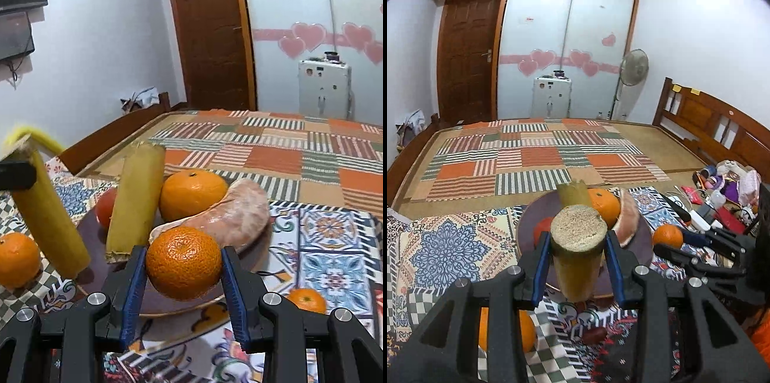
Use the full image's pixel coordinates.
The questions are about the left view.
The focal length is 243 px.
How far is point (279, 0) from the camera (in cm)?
133.2
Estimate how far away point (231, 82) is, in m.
2.463
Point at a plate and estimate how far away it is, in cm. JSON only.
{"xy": [94, 227], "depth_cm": 25.3}
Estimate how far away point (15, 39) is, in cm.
89.6
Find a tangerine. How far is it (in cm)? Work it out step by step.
Pixel: (184, 263)
Opposite edges: (146, 263), (222, 263)
Size in the image = 222 - 146 = 76 px
Actual size ≈ 3.5 cm
Distance from the camera = focal length · actual size / size in the image = 243 · 3.5 / 76 = 11.2 cm
